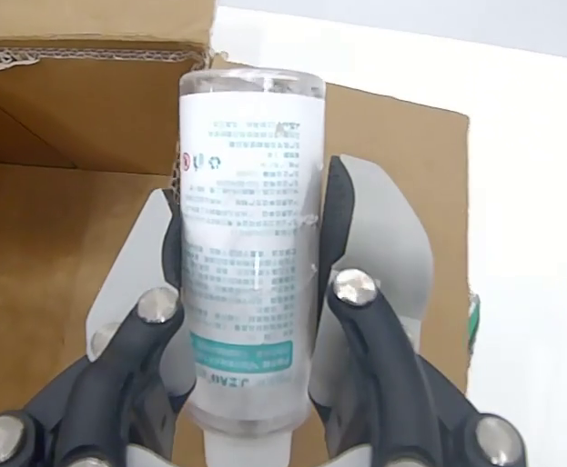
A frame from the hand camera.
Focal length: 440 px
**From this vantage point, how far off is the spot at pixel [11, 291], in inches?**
~13.0in

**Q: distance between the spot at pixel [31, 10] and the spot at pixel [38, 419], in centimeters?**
~19.2cm

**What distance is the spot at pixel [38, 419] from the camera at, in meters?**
~0.077m

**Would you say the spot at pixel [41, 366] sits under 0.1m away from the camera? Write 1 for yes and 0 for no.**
0

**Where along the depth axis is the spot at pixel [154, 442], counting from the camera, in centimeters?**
~8.2cm

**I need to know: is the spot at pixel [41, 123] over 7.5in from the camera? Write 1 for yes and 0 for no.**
1

